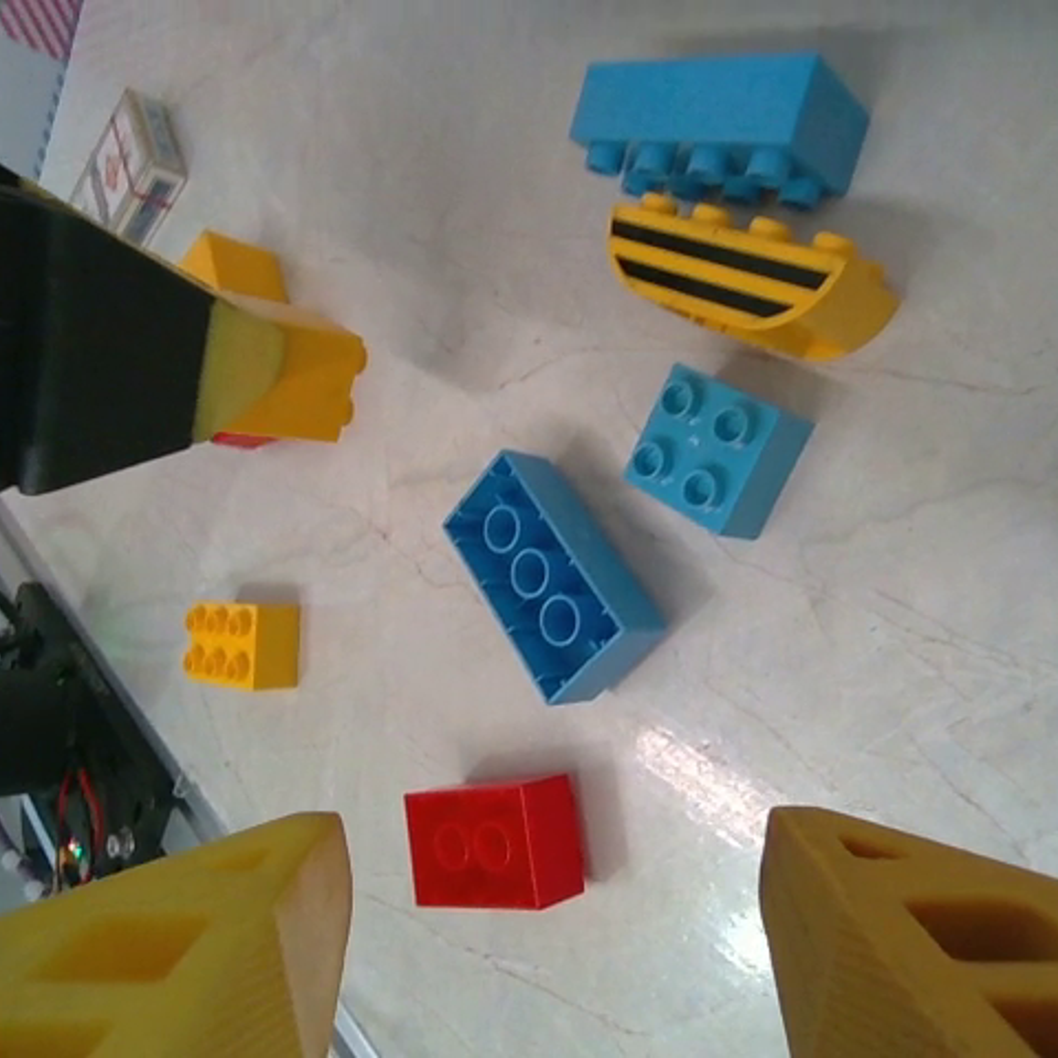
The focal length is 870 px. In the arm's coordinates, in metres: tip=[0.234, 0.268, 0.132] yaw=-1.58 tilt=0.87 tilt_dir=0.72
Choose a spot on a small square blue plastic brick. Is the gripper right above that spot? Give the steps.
Small square blue plastic brick: pixel (717, 452)
Spot straight below the gripper: (901, 755)
Error right in the image ~ -0.031 m
Error up in the image ~ 0.069 m
Image right, in the arm's axes = (cos(yaw), sin(yaw)) = (cos(-1.58), sin(-1.58)) = (-0.009, -1.000)
Image up, in the arm's axes = (-sin(yaw), cos(yaw)) = (1.000, -0.009)
Move = error right * image right + error up * image up = -0.031 * (-0.009, -1.000) + 0.069 * (1.000, -0.009) = (0.069, 0.030) m
Target = tip + move = (0.234, 0.268) + (0.069, 0.030) = (0.303, 0.298) m
Length of the move = sqrt(0.069**2 + 0.030**2) = 0.075 m
Lined up (within 0.02 m)? 0.075 >= 0.02, so no
